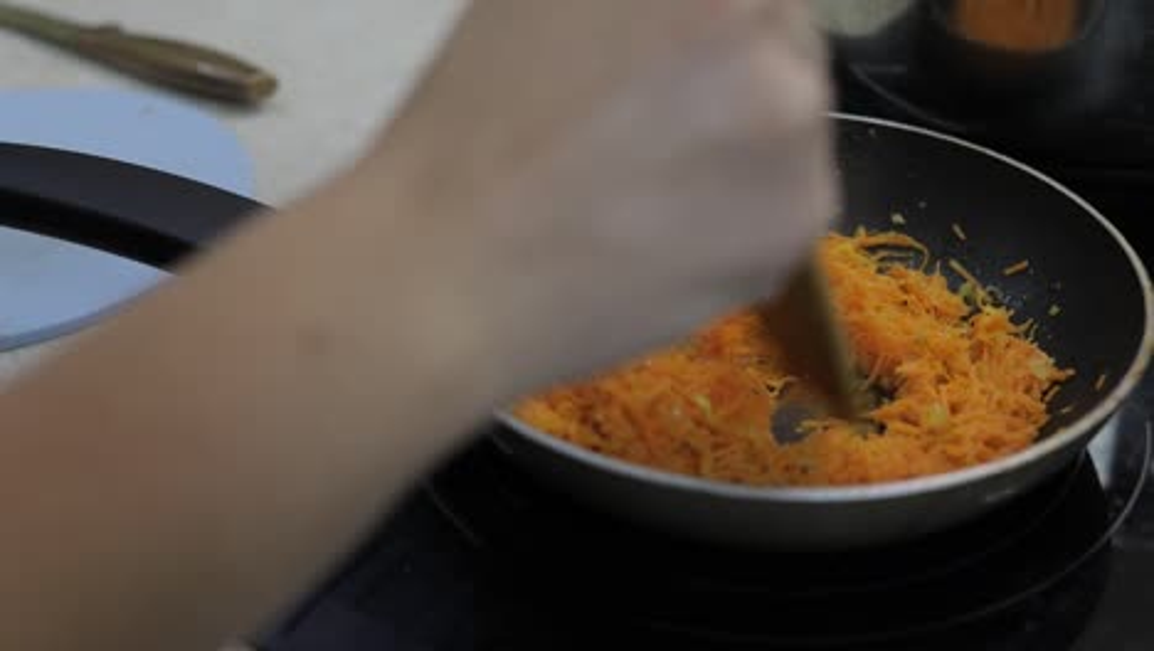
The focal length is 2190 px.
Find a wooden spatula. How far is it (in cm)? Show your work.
Location: (817, 341)
Edges: (792, 277), (849, 417)
Size in pixels = √((849 - 792)² + (417 - 277)²) = 151 px
Actual size ≈ 5.5 cm
Distance from the camera = focal length · actual size / size in pixels = 2190 · 5.5 / 151 = 79.8 cm
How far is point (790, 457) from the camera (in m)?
0.845
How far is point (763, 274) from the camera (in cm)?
67.0
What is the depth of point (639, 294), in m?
0.657
